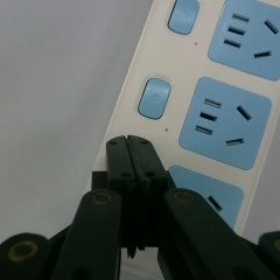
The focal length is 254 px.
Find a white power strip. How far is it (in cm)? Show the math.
Location: (209, 88)
Edges: (129, 69), (277, 117)
Size in pixels = sqrt((277 - 129)**2 + (117 - 69)**2) = 156 px
True size ~ 7.0 cm
Distance = focal length * true size / size in pixels = 254 * 7.0 / 156 = 11.4 cm
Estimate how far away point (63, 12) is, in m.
0.149
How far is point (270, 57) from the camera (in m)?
0.113
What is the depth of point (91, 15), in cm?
14.9
